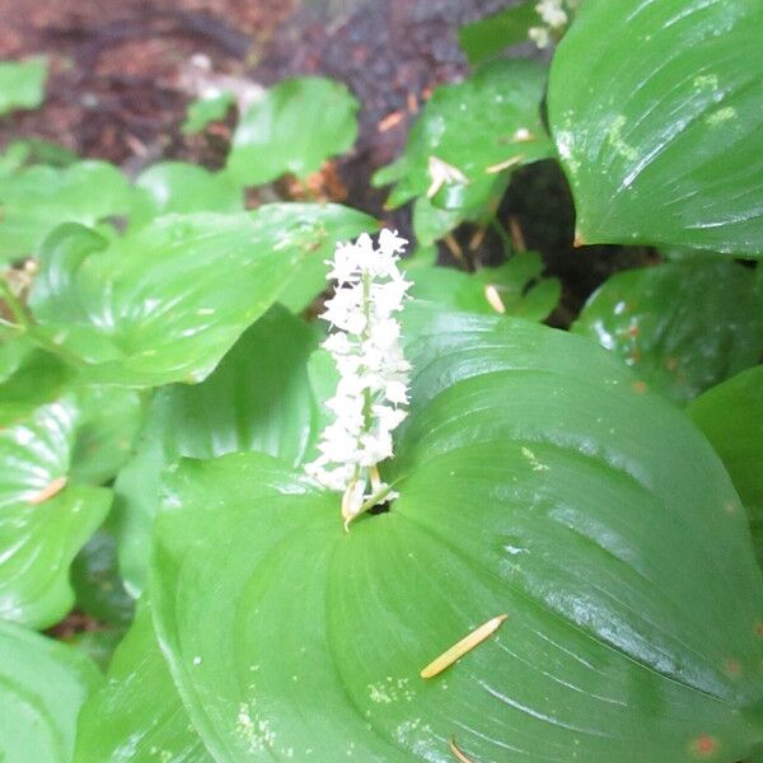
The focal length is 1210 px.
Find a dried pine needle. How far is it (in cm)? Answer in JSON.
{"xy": [463, 646], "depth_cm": 15.5}
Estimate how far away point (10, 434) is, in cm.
24.6
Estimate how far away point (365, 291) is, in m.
0.168
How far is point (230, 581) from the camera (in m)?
0.173
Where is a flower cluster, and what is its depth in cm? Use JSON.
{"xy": [364, 370], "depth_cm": 17.4}
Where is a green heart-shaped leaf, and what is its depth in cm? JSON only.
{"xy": [181, 288], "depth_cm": 22.0}
